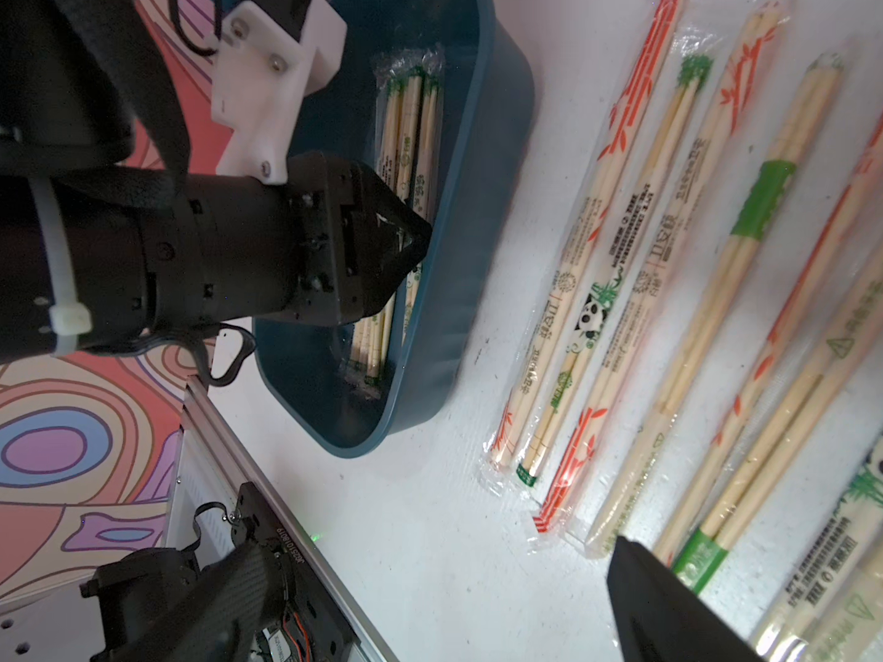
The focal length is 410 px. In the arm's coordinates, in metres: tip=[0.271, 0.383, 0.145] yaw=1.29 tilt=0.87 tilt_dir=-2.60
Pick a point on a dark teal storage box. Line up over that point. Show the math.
Dark teal storage box: pixel (414, 3)
Going straight down, the gripper lands at: (621, 472)
Offset right in the image ≈ -0.086 m
Offset up in the image ≈ 0.226 m
Image right, in the arm's axes = (cos(yaw), sin(yaw)) = (cos(1.29), sin(1.29)) = (0.277, 0.961)
Image up, in the arm's axes = (-sin(yaw), cos(yaw)) = (-0.961, 0.277)
Move = offset right × image right + offset up × image up = -0.086 × (0.277, 0.961) + 0.226 × (-0.961, 0.277) = (-0.241, -0.020) m
Goal = tip + move = (0.271, 0.383) + (-0.241, -0.020) = (0.030, 0.363) m
Distance to move = √((-0.241)² + (-0.020)²) = 0.242 m
Lined up to begin with (within 0.02 m)? 0.242 ≥ 0.02, so no
